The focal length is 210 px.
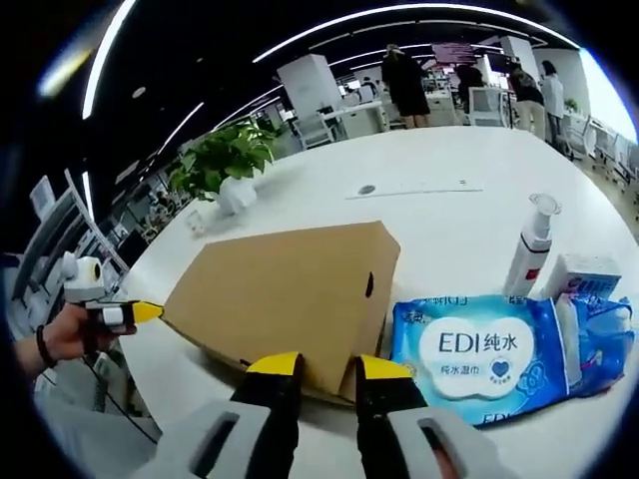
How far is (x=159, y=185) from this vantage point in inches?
173.15

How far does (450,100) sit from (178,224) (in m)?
3.281

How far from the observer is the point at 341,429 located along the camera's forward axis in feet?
0.484

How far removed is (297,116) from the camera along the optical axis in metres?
4.614

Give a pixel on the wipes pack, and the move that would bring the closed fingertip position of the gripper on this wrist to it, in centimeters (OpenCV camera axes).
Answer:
[485, 350], offset (11.8, 2.3, -0.2)

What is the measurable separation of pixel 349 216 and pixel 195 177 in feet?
1.643

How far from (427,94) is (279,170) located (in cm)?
278.5

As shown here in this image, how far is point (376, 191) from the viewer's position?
438 mm

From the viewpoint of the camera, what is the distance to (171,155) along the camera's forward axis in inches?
174.41

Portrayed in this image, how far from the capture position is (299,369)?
100 millimetres

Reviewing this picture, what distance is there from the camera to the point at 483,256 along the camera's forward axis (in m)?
0.223

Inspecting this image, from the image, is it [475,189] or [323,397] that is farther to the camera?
[475,189]

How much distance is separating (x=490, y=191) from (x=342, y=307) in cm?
38.6

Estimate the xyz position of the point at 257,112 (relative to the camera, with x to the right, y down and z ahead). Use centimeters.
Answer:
(-204.8, -413.9, 477.0)

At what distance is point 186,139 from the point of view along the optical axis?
14.697 feet

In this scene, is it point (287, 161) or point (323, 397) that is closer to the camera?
point (323, 397)

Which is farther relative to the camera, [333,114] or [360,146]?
[333,114]

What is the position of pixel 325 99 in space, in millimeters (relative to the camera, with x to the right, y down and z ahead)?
(-62, -3924, 4203)
